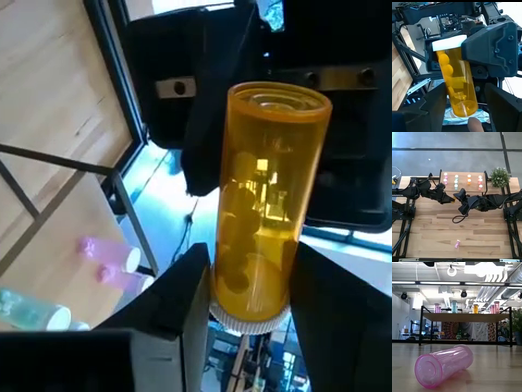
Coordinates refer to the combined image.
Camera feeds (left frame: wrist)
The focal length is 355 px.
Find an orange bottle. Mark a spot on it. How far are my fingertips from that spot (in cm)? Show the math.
Where the fingertips would meet: at (251, 256), depth ≈ 10.9 cm
Orange bottle: at (263, 202), depth ≈ 8.5 cm
Ahead = object depth − fingertip depth = 8.5 − 10.9 = -2.4 cm
Right of the fingertips ≈ 0.1 cm
Down from the fingertips ≈ -1.7 cm
Total distance = √(ahead² + right² + down²) = √((-2.4)² + 0.1² + (-1.7)²) = 2.9 cm
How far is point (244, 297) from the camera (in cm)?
9.4
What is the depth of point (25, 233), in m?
0.312
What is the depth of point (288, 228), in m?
0.088
